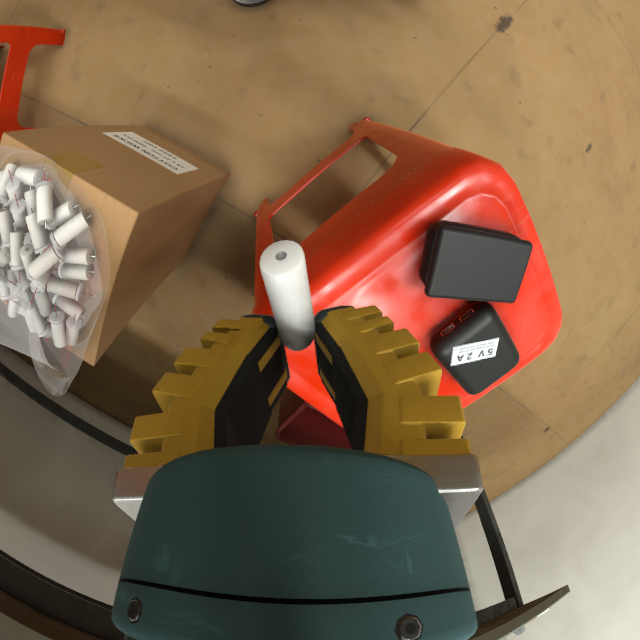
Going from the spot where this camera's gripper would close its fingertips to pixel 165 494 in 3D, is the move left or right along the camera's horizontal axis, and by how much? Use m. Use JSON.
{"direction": "left", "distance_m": 0.017}

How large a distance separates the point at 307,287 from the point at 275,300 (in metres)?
0.01

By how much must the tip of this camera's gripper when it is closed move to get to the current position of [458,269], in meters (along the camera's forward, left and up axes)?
(0.076, -0.102, 0.049)

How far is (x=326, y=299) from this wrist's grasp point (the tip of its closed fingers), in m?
0.12

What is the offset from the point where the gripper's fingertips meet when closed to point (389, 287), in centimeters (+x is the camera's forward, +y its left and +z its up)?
(11.5, -6.1, 4.0)

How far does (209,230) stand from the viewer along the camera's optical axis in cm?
64.9

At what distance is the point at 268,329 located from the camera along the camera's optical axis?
11.0 centimetres

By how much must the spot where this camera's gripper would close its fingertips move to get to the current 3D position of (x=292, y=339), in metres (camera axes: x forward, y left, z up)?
(-0.010, 0.002, 0.008)

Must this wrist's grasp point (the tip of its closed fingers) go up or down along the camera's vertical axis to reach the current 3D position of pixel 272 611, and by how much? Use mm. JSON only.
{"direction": "down", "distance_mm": 16}

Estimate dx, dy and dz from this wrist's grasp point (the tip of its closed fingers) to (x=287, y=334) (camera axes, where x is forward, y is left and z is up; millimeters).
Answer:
(-12, 4, 10)

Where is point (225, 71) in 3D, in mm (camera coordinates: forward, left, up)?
(465, 192, 505)

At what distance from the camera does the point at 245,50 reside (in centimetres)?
44.3

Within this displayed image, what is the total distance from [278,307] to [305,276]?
1.3cm

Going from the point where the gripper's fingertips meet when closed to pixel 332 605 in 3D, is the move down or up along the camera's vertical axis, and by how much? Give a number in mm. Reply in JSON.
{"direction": "down", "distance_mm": 16}

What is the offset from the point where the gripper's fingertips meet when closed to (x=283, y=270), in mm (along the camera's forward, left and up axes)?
(-31, 3, 29)

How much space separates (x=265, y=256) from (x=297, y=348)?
3.6 cm

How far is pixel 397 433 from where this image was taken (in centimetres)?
6.4

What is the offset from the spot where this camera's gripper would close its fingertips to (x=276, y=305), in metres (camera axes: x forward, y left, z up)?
(-0.022, 0.006, 0.020)

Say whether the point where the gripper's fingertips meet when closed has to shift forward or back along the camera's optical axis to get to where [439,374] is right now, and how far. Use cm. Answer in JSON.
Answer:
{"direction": "back", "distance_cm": 3.7}

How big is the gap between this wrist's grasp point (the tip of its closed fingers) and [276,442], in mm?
1037
